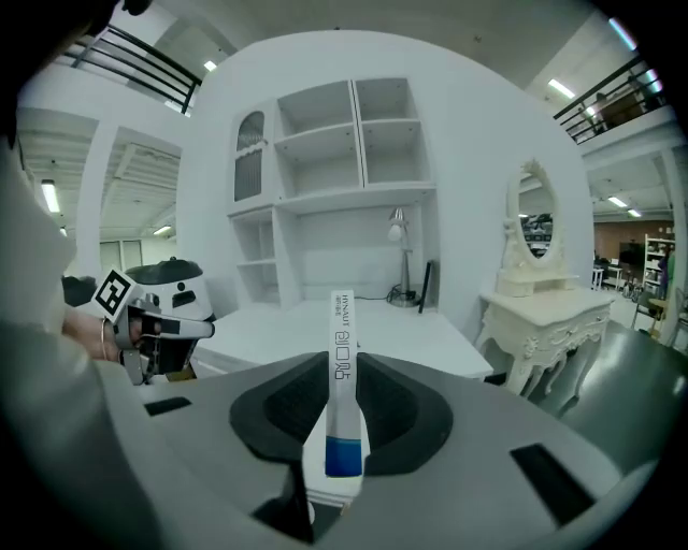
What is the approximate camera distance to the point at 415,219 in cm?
80.3

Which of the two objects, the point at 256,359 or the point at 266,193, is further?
the point at 266,193

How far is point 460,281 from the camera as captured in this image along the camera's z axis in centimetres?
81.1

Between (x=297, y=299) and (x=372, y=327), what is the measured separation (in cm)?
48.6

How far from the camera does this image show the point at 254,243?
0.93 m

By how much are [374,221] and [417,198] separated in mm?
256

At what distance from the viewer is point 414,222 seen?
0.81 meters

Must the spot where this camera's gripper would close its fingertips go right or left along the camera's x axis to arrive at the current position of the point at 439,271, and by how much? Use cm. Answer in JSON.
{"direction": "right", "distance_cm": 40.2}

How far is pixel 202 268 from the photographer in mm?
1128

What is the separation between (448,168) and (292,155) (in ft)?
2.83

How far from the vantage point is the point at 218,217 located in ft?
3.31

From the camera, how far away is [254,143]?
2.117ft

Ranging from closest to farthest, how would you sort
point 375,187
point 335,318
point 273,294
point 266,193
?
point 335,318, point 375,187, point 266,193, point 273,294

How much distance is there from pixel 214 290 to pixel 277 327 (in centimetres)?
97.1

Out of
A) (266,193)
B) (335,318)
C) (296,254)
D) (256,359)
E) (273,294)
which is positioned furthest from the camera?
(273,294)

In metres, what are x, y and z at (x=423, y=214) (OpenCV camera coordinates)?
(0.409, -0.301, 0.751)

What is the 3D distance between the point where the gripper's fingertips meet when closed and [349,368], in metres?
0.02

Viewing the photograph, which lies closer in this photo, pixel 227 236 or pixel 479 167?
pixel 479 167

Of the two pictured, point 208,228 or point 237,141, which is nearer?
point 237,141

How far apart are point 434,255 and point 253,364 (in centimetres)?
76.6

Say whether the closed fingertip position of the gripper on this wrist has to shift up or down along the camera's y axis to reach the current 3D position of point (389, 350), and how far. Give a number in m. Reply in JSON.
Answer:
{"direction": "down", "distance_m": 0.162}

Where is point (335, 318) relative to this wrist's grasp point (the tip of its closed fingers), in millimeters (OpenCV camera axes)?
(2, -17, 21)

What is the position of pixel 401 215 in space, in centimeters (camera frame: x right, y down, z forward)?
(21.9, -21.6, 56.6)

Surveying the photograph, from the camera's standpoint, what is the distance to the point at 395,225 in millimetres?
576

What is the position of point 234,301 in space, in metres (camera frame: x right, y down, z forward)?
(-0.831, 0.215, 1.116)

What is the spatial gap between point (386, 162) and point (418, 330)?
0.85 metres

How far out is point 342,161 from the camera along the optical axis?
2.683 ft
